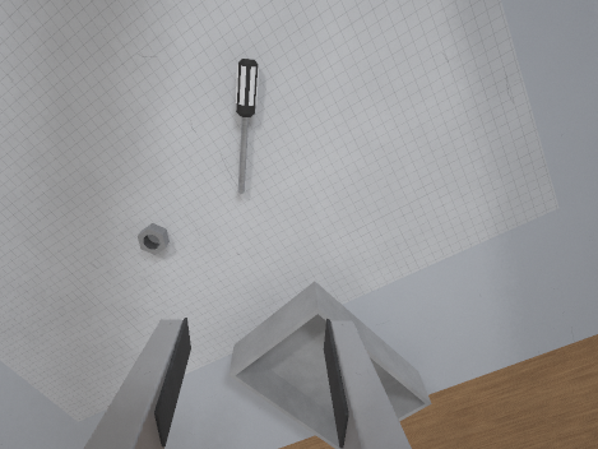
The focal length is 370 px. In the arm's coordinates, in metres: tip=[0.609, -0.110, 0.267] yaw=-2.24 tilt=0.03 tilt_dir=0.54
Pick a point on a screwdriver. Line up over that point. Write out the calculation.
Screwdriver: at (245, 107)
Going straight down, the gripper lands at: (275, 149)
Gap right in the picture ≈ -0.025 m
Gap up in the picture ≈ 0.038 m
Picture right, in the arm's axes = (cos(yaw), sin(yaw)) = (cos(-2.24), sin(-2.24)) = (-0.620, -0.784)
Picture up, in the arm's axes = (-sin(yaw), cos(yaw)) = (0.784, -0.620)
Move = gap right × picture right + gap up × picture up = -0.025 × (-0.620, -0.784) + 0.038 × (0.784, -0.620) = (0.045, -0.004) m
Goal = tip + move = (0.609, -0.110) + (0.045, -0.004) = (0.654, -0.114) m
Distance to move = √(0.045² + (-0.004)²) = 0.045 m
Lined up to begin with (within 0.02 m)? 0.045 ≥ 0.02, so no
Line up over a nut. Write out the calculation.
Nut: at (151, 245)
Going straight down, the gripper lands at: (275, 149)
Gap right in the picture ≈ -0.125 m
Gap up in the picture ≈ -0.098 m
Picture right, in the arm's axes = (cos(yaw), sin(yaw)) = (cos(-2.24), sin(-2.24)) = (-0.620, -0.784)
Picture up, in the arm's axes = (-sin(yaw), cos(yaw)) = (0.784, -0.620)
Move = gap right × picture right + gap up × picture up = -0.125 × (-0.620, -0.784) + (-0.098) × (0.784, -0.620) = (0.001, 0.159) m
Goal = tip + move = (0.609, -0.110) + (0.001, 0.159) = (0.610, 0.049) m
Distance to move = √(0.001² + 0.159²) = 0.159 m
Lined up to begin with (within 0.02 m)? 0.159 ≥ 0.02, so no
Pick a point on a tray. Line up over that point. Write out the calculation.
Tray: at (304, 365)
Going straight down, the gripper lands at: (275, 149)
Gap right in the picture ≈ 0.038 m
Gap up in the picture ≈ -0.263 m
Picture right, in the arm's axes = (cos(yaw), sin(yaw)) = (cos(-2.24), sin(-2.24)) = (-0.620, -0.784)
Picture up, in the arm's axes = (-sin(yaw), cos(yaw)) = (0.784, -0.620)
Move = gap right × picture right + gap up × picture up = 0.038 × (-0.620, -0.784) + (-0.263) × (0.784, -0.620) = (-0.230, 0.133) m
Goal = tip + move = (0.609, -0.110) + (-0.230, 0.133) = (0.379, 0.023) m
Distance to move = √((-0.230)² + 0.133²) = 0.266 m
Lined up to begin with (within 0.02 m)? 0.266 ≥ 0.02, so no
